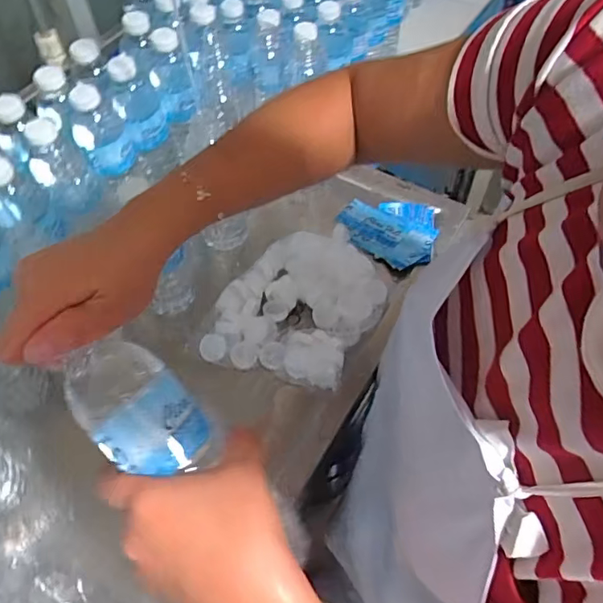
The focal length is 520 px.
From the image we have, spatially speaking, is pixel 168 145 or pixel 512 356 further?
pixel 168 145

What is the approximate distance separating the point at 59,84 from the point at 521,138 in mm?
527

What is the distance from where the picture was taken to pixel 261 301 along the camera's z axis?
2.069ft

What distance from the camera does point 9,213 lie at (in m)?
0.549

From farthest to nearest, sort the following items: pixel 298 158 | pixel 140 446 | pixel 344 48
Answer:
pixel 344 48, pixel 298 158, pixel 140 446

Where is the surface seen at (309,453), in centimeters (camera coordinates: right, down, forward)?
(0.9, 16.2, 55.0)

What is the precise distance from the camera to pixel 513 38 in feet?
1.000

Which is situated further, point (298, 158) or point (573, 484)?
point (298, 158)

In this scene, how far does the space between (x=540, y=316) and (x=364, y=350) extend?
38.5cm

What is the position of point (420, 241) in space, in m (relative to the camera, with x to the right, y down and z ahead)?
(0.159, -0.080, 0.694)

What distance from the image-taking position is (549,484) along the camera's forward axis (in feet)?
0.779

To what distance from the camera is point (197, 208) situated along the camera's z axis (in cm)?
35.3

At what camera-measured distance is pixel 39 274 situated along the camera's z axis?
299 millimetres

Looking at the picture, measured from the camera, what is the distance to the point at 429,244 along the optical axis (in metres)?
0.691

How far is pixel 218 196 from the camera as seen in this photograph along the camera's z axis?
0.360 m

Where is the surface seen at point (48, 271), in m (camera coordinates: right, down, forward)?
(-0.147, -0.018, 0.301)

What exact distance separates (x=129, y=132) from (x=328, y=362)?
36.7 centimetres

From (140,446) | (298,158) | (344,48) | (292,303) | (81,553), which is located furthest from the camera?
(344,48)

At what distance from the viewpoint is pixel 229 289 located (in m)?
0.640

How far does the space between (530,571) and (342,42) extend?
74.4 centimetres

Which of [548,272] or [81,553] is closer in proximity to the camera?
[548,272]

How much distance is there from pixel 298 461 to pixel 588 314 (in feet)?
1.237

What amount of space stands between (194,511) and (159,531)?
1.9 centimetres
